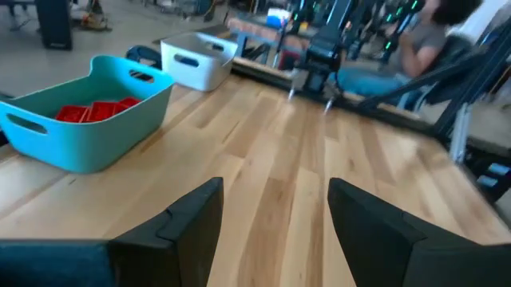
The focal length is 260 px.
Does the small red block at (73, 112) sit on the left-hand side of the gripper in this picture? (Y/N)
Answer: Y
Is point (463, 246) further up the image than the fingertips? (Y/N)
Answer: N
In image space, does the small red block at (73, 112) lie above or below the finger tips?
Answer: above
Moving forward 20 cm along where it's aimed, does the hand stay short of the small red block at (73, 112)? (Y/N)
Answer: Y
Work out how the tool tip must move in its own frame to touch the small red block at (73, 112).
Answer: 26.5 cm to the left; 2.2 cm down; 25.1 cm forward
